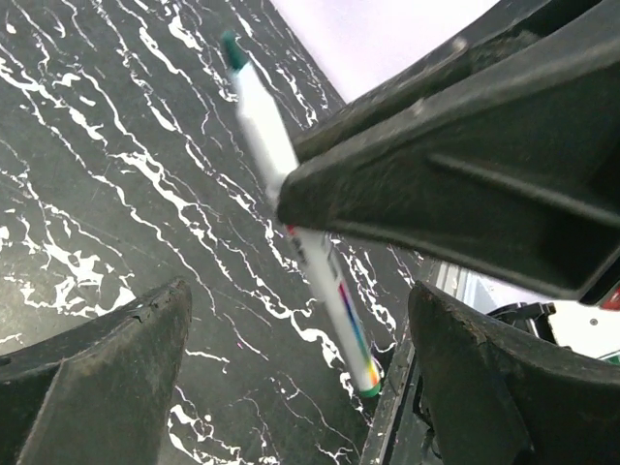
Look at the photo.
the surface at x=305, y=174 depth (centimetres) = 9
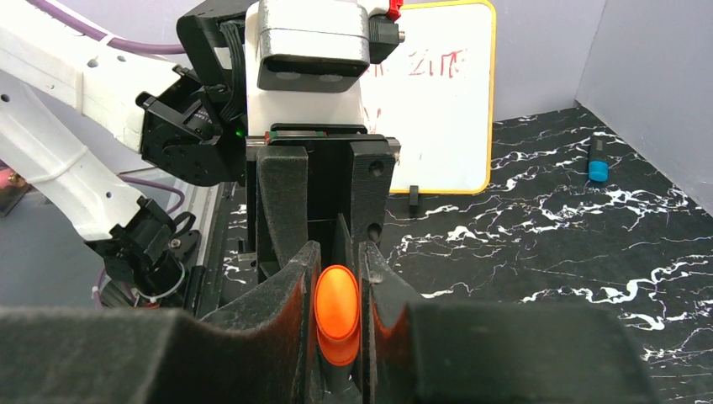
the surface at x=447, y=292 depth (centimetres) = 47
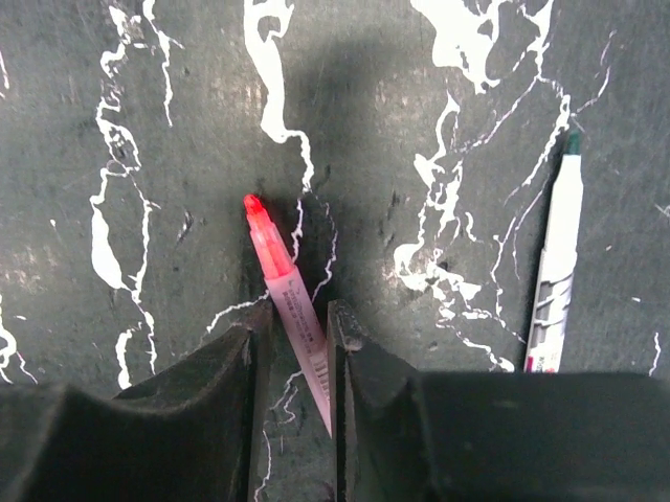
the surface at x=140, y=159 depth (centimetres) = 14
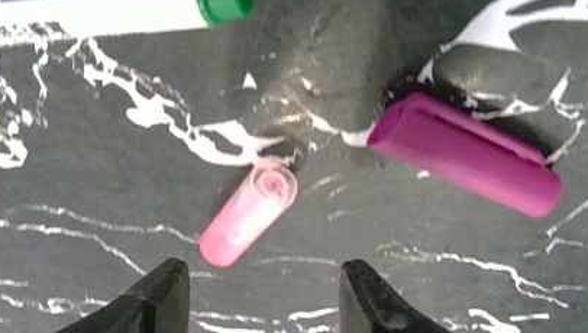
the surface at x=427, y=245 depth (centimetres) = 17
